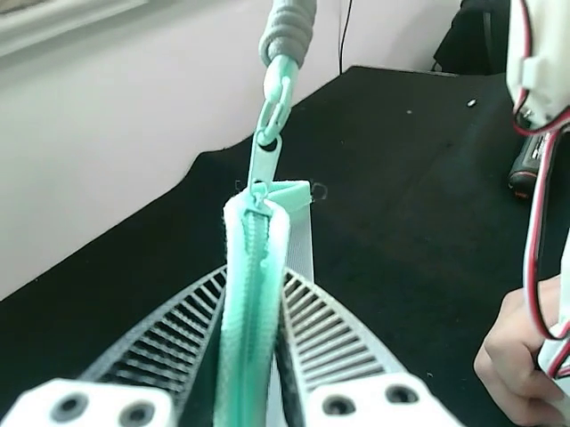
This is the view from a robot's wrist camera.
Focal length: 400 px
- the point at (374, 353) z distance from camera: 4 in
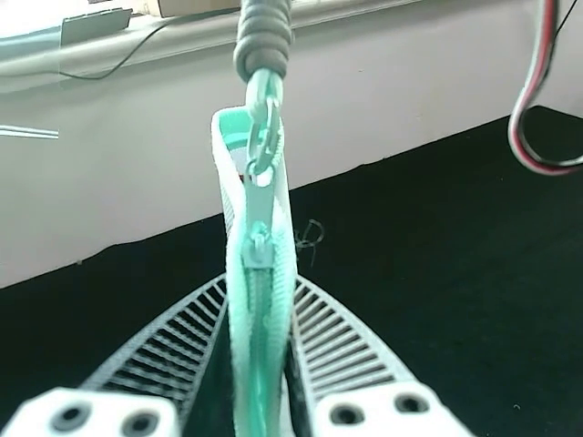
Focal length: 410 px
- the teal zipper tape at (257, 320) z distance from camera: 4 in
